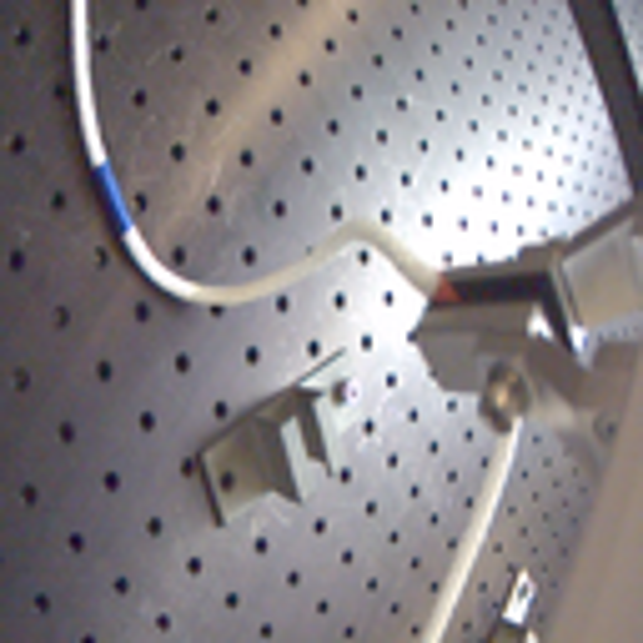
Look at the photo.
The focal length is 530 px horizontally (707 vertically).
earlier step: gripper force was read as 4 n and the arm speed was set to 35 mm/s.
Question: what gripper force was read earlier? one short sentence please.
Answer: the gripper force was read as 4 n.

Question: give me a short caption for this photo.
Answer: white cable over a perforated metal board

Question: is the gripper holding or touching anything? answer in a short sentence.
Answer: it looks like the metal jaws on the right are at the end of a white cable.

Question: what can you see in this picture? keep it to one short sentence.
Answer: a metal board full of holes, a white cable with a blue band, another pale cable, a grey bracket and some metal gripper-like parts.

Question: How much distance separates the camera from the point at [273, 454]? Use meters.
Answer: Maybe 0.234 m.

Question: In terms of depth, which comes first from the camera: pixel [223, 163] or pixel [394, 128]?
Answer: Pixel [223, 163], I think.

